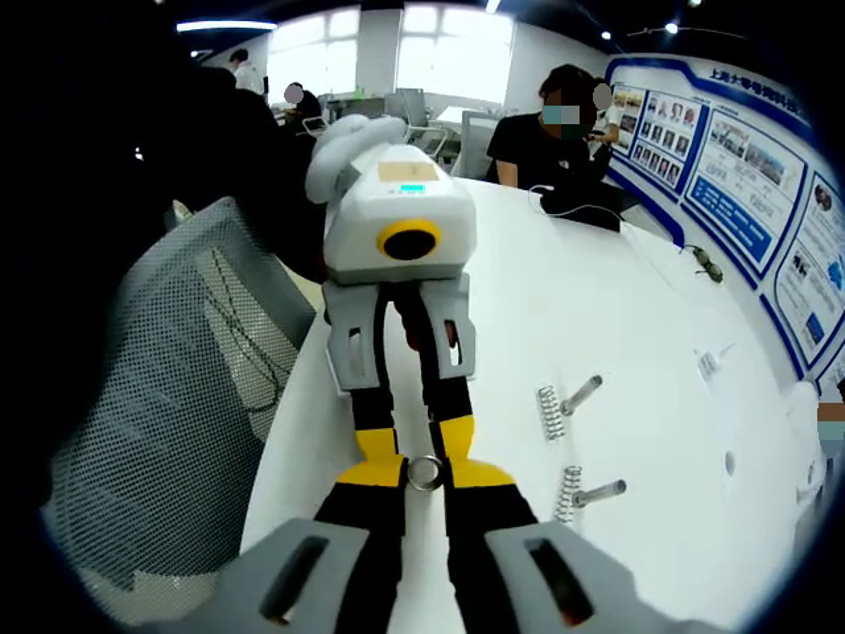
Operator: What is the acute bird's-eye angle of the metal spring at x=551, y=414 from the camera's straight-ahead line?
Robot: 7 degrees.
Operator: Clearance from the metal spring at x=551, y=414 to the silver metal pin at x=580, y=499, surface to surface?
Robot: 5.6 centimetres.
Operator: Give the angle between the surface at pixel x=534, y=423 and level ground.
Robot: 0 degrees.
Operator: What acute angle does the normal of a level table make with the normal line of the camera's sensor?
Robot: 42 degrees.
